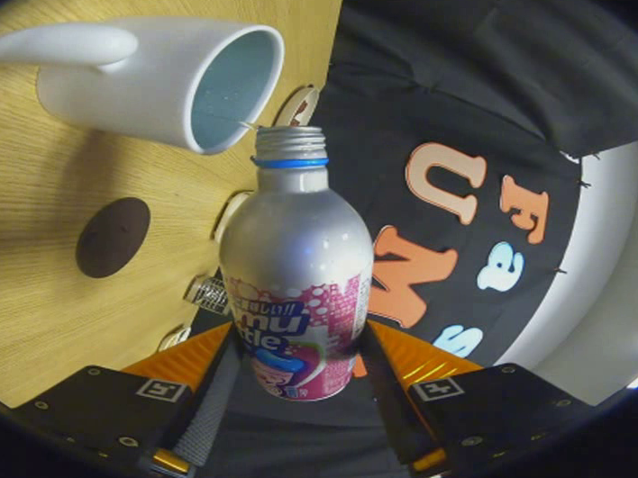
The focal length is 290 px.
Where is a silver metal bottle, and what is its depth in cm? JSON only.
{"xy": [296, 264], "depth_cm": 10.4}
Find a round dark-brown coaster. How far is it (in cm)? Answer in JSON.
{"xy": [113, 237], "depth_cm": 26.6}
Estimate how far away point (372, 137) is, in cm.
83.3
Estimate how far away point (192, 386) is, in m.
0.082
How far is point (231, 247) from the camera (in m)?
0.114
